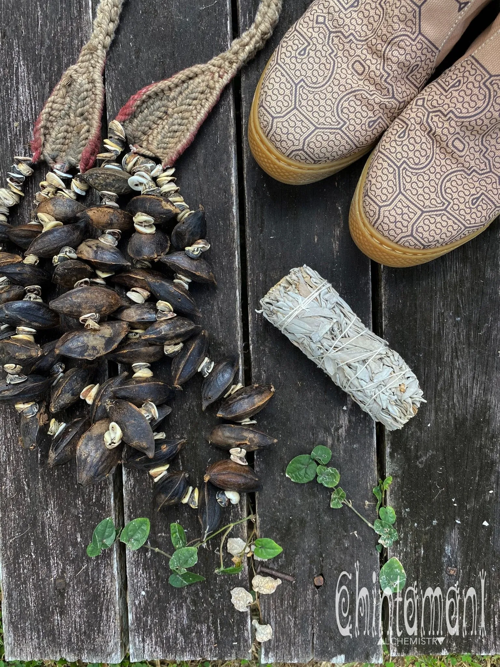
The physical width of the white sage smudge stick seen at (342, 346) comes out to 1.5 inches.
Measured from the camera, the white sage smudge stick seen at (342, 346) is 12.8 inches away.
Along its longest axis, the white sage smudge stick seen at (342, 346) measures 4.7 inches.
